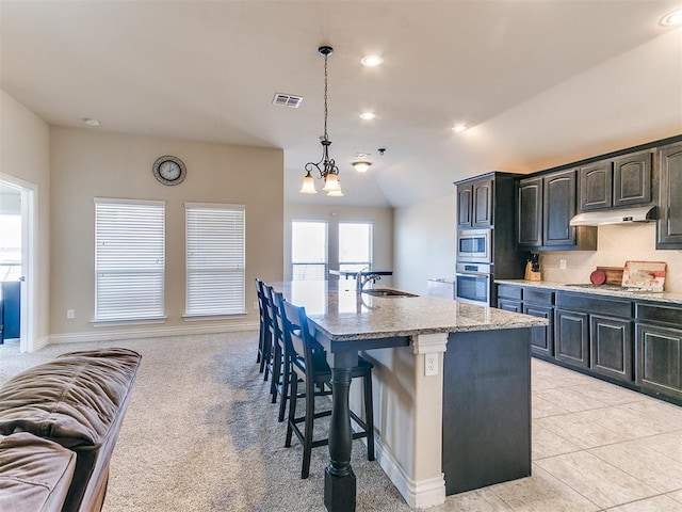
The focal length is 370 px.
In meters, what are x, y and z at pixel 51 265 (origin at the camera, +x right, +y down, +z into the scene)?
(-3.90, 0.12, 4.99)

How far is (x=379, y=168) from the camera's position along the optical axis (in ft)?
24.6

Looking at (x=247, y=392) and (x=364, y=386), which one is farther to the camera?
(x=247, y=392)

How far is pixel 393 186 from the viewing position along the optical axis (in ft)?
27.1

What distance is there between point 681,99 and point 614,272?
1833mm

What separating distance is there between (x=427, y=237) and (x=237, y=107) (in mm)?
4975

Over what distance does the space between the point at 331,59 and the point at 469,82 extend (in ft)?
4.57

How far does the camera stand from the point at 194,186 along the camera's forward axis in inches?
220

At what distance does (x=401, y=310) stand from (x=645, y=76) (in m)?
3.00

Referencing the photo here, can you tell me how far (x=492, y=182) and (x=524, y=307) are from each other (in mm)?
1690

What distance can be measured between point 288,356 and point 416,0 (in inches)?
100

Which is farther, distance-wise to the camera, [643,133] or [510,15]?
[643,133]

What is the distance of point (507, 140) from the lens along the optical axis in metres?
4.88

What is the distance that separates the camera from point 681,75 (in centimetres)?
300

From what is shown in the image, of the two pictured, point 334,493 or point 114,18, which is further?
point 114,18

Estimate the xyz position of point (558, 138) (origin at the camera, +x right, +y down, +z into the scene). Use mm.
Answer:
(2573, -1390, 4375)

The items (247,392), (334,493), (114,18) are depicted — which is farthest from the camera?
(247,392)

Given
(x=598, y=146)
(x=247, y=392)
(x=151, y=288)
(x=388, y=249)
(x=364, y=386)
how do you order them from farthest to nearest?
(x=388, y=249) > (x=151, y=288) > (x=598, y=146) > (x=247, y=392) > (x=364, y=386)

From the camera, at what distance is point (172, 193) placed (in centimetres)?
549

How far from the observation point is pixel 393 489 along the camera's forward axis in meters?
2.00

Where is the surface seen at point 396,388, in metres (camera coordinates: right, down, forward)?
(0.31, 0.73, 2.05)

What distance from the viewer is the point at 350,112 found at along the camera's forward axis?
438 cm

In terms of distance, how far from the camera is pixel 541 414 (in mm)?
2953
